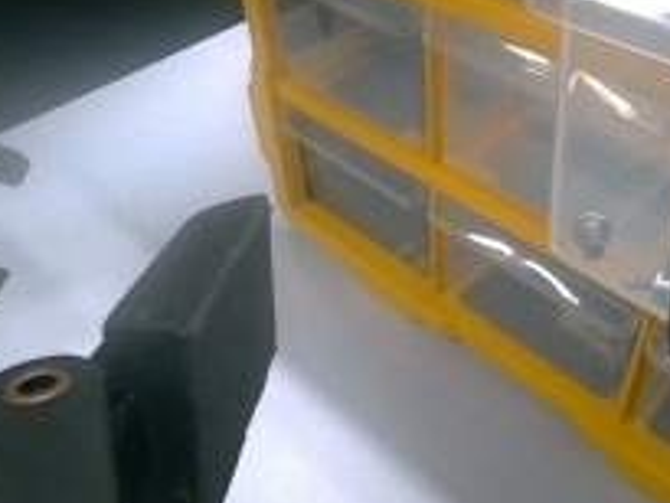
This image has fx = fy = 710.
<question>In this image, which is closer: the mat at (370, 478) or the point at (112, 112)?</question>
<answer>mat at (370, 478)</answer>
<question>Distance between the mat at (370, 478) and the point at (364, 315) please
Report lengths in centimeters. Number only.</question>
<answer>10.5</answer>
<question>Determine whether the point at (364, 315) is located at a distance greater than 80 cm from the camera.</question>
<answer>No.</answer>
<question>is the point at (44, 387) further away than 16 cm from cam</question>
<answer>No.</answer>
<question>Distance between the point at (436, 341) and the point at (44, 387) please
Report lengths in centimeters. Number only.</question>
<answer>35.5</answer>
